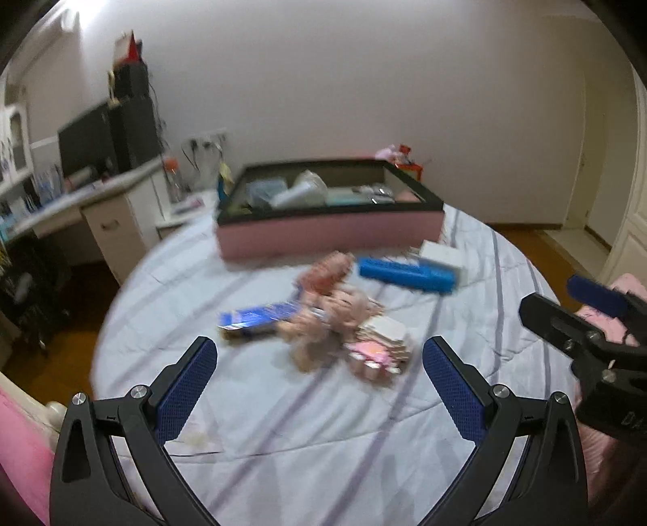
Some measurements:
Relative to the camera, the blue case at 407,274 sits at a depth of 23.5 cm.
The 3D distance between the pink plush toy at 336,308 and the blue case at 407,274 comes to 9.7 cm.
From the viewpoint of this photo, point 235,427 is 12.8 cm away.
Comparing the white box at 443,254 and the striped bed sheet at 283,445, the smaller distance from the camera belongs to the striped bed sheet.
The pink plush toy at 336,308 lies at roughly 17.6 cm from the camera.
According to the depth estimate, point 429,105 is 117.3 cm from the camera.
